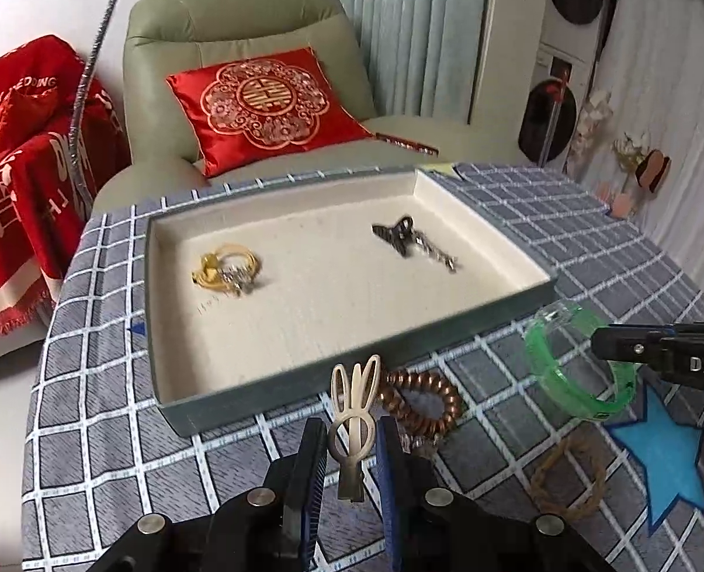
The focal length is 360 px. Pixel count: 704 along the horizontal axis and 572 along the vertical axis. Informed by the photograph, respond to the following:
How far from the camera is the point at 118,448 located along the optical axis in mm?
163

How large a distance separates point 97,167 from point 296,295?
109.9 cm

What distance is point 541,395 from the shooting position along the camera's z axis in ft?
0.687

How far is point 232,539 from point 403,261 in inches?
10.51

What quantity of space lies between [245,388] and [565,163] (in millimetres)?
2279

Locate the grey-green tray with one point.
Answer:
(347,379)

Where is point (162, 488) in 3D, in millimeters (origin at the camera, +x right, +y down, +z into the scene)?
(-102, 104, 150)

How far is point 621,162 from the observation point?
5.323ft

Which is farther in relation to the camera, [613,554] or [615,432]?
[615,432]

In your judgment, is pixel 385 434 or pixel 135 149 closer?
pixel 385 434

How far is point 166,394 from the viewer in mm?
172

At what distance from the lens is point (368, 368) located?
0.138m

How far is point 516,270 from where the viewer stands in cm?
29.6

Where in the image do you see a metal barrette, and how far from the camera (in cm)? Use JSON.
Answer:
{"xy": [417, 238], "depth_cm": 32.7}

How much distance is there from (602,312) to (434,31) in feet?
3.355

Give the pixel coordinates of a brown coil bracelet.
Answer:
(423, 397)

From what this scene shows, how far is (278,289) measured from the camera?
10.51 inches

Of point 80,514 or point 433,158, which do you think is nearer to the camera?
point 80,514

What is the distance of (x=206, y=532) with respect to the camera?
0.200 ft

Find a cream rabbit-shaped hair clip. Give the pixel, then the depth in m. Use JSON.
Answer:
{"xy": [355, 409], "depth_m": 0.123}

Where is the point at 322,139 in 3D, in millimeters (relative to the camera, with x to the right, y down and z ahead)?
(-70, -350, 809)
